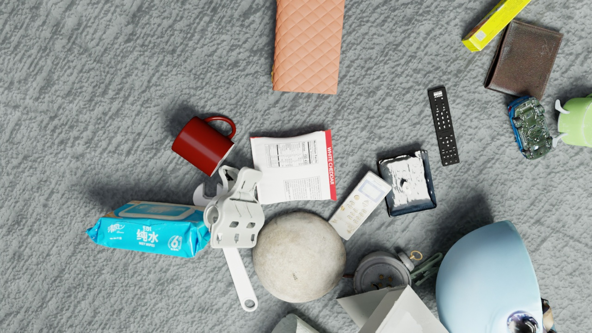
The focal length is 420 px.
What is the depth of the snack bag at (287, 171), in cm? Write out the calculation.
Opposite edges: (255, 168), (333, 161)
Actual span ≈ 14.2 cm
Span in the image = √((333 - 255)² + (168 - 161)²) = 78 px
Depth = focal length · actual span / span in the image = 420 · 14.2 / 78 = 76.5 cm
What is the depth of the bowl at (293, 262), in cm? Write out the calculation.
Opposite edges: (251, 256), (345, 256)
Actual span ≈ 17.1 cm
Span in the image = 345 - 251 = 94 px
Depth = focal length · actual span / span in the image = 420 · 17.1 / 94 = 76.4 cm
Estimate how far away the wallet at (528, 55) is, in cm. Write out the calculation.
Opposite edges: (535, 25), (511, 95)
Actual span ≈ 12.5 cm
Span in the image = √((535 - 511)² + (95 - 25)²) = 74 px
Depth = focal length · actual span / span in the image = 420 · 12.5 / 74 = 70.9 cm
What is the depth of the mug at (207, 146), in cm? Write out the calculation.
Opposite edges: (225, 116), (191, 164)
Actual span ≈ 10.2 cm
Span in the image = √((225 - 191)² + (164 - 116)²) = 59 px
Depth = focal length · actual span / span in the image = 420 · 10.2 / 59 = 72.6 cm
